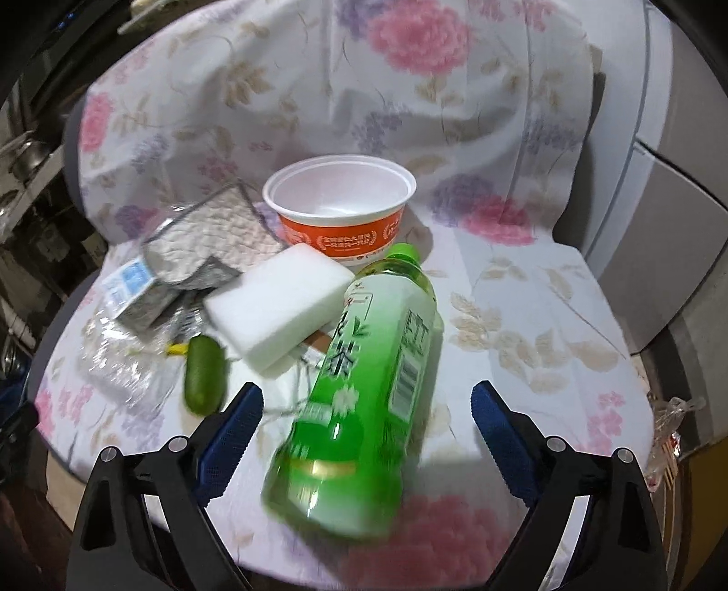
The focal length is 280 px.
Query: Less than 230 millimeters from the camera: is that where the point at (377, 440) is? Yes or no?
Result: Yes
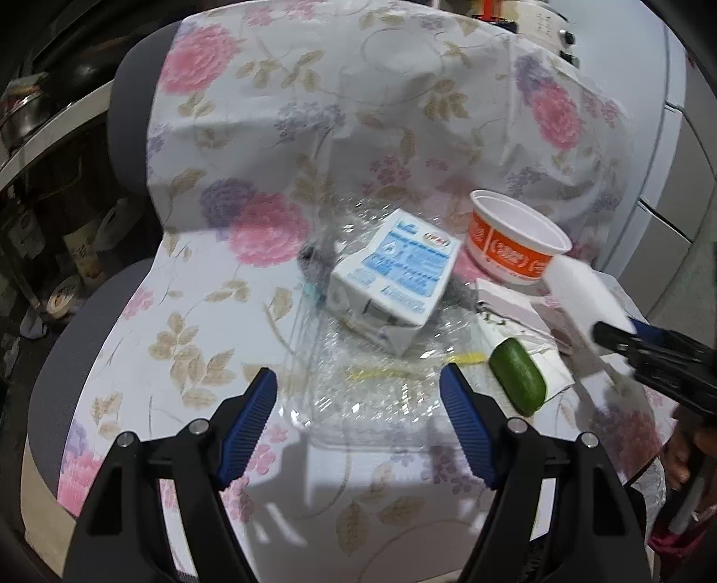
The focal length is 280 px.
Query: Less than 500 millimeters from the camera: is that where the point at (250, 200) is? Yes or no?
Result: Yes
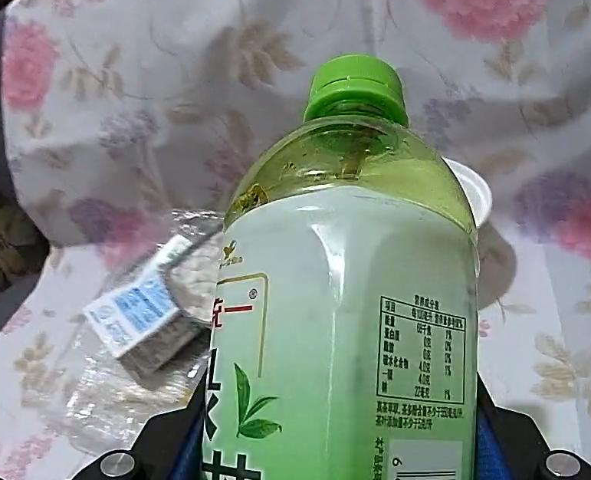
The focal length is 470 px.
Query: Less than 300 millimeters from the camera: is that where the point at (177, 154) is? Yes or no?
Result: No
